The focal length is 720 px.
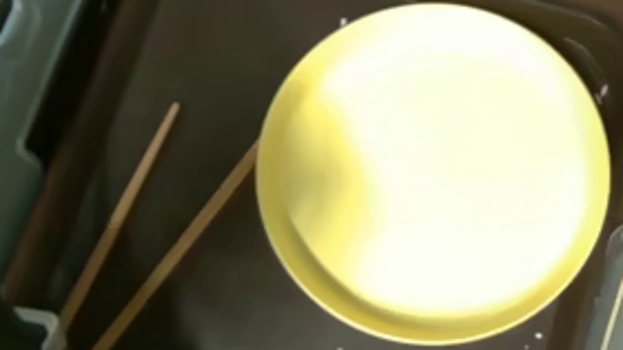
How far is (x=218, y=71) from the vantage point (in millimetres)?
432

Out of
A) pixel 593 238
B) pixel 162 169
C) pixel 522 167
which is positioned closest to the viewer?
pixel 593 238

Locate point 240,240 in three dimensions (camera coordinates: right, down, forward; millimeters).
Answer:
(-39, 36, 403)

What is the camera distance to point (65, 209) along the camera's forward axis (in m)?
0.423

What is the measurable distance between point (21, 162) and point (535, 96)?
28.8 centimetres

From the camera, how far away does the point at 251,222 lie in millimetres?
405

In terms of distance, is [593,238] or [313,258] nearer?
[593,238]

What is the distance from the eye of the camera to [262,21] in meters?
0.436

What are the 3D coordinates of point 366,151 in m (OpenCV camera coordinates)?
(0.032, -0.013, 0.403)

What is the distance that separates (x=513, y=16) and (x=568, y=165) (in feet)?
0.315

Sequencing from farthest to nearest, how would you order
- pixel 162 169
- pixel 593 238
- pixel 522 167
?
pixel 162 169 > pixel 522 167 > pixel 593 238

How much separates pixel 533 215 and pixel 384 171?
84mm

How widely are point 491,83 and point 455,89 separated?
0.066ft

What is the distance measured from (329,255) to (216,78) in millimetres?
126

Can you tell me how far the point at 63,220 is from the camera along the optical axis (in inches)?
16.60

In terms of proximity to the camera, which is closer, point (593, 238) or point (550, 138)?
point (593, 238)

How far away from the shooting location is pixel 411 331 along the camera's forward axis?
368 mm

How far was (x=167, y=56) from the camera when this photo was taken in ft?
1.440

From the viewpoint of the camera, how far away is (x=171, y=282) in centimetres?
40.3

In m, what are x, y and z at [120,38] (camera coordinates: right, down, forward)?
(-0.115, -0.083, 0.447)

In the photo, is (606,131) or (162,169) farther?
(162,169)

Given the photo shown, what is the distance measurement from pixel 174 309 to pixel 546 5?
0.274 metres

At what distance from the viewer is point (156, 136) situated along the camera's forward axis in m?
0.427
